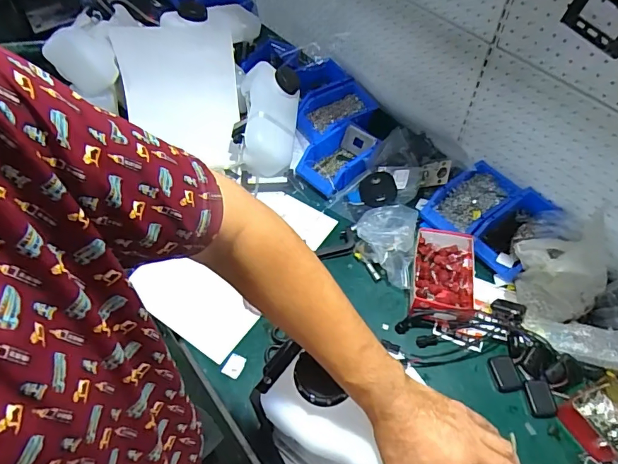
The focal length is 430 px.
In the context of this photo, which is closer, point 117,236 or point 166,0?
point 117,236

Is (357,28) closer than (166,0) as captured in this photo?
Yes

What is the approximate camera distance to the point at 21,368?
0.206 meters

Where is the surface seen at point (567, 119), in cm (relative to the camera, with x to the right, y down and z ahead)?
(47.4, -20.6, 79.8)

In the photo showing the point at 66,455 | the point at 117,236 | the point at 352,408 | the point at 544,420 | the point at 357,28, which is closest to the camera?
the point at 66,455

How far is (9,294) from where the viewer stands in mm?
205

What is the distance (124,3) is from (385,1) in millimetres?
614

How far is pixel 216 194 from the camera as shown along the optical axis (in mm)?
353

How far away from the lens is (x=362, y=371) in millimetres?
423

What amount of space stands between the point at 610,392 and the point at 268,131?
31.91 inches

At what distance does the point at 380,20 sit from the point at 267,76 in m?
0.294

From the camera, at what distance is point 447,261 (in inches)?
34.85

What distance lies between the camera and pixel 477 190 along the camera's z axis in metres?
0.952

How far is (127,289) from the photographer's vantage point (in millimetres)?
288

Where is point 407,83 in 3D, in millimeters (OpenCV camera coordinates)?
(238, -359, 1049)

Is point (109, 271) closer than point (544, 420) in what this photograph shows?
Yes

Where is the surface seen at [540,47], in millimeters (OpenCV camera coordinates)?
(411, -328, 772)

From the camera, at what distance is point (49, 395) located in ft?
0.726

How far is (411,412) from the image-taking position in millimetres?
428

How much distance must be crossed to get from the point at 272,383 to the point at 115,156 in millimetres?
323

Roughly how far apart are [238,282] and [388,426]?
20.4cm

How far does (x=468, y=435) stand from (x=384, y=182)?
667 mm

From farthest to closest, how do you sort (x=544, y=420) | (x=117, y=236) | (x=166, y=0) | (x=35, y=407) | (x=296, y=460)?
(x=166, y=0), (x=544, y=420), (x=296, y=460), (x=117, y=236), (x=35, y=407)
